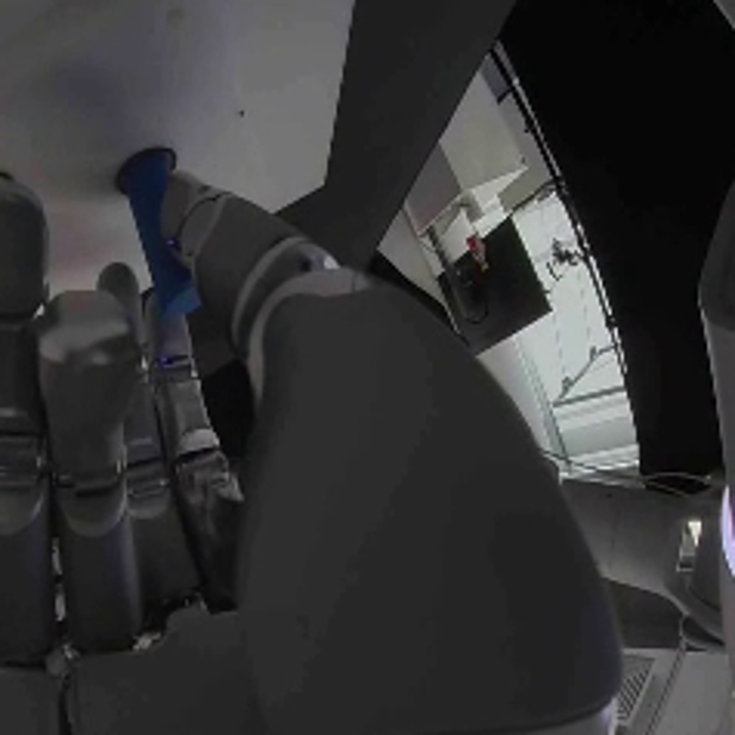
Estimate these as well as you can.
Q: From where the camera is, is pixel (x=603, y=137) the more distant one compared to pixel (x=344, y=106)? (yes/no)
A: yes
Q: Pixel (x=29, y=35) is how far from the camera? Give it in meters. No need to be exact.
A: about 0.06 m
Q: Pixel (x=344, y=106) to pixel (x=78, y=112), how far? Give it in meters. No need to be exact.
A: about 0.12 m
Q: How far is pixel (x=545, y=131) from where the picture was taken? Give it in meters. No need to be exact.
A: about 1.20 m
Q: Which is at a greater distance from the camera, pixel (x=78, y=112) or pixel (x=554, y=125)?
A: pixel (x=554, y=125)
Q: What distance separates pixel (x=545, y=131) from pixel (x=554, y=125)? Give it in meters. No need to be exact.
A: about 0.04 m
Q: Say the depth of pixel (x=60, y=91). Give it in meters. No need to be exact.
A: about 0.07 m
